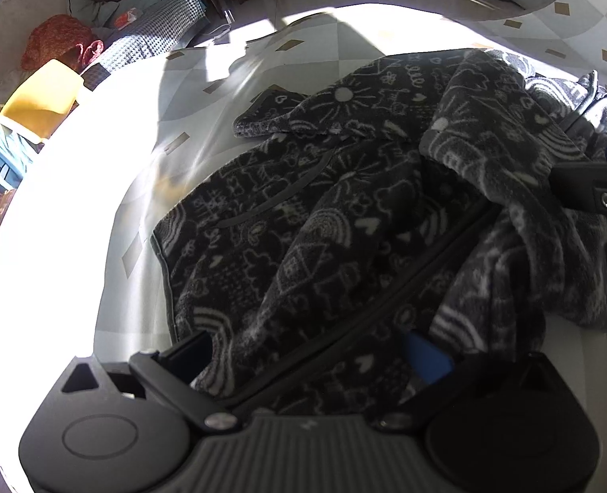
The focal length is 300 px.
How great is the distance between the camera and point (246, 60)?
0.488 m

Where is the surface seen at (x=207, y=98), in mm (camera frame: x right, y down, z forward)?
(-158, -247, 437)

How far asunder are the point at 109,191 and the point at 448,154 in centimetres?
44.4

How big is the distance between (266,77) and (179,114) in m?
0.164

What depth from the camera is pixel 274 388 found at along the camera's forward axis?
13.5 cm

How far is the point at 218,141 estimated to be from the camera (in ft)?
1.026

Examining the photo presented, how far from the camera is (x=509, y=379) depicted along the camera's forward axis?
0.225 ft

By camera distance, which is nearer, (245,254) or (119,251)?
(245,254)

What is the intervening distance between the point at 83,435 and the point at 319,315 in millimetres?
115

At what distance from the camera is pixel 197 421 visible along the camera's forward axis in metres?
0.060

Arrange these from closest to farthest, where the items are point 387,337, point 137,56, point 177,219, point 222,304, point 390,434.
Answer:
1. point 390,434
2. point 387,337
3. point 222,304
4. point 177,219
5. point 137,56

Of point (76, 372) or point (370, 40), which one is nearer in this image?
point (76, 372)

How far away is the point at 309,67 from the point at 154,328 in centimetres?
36.3

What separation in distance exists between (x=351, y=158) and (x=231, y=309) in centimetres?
12.0

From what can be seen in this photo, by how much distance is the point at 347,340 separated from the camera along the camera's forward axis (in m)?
0.136

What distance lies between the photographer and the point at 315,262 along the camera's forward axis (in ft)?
0.487

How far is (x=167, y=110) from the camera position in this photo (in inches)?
17.71

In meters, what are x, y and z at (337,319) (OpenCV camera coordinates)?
(0.017, 0.035, 0.143)

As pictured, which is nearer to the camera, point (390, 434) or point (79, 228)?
point (390, 434)

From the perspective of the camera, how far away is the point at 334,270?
0.477ft

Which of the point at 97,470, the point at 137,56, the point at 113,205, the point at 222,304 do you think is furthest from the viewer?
the point at 137,56

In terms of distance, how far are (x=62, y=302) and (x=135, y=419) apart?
36.4cm

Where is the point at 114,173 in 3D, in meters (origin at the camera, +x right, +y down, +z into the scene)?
(-0.299, -0.123, 0.400)
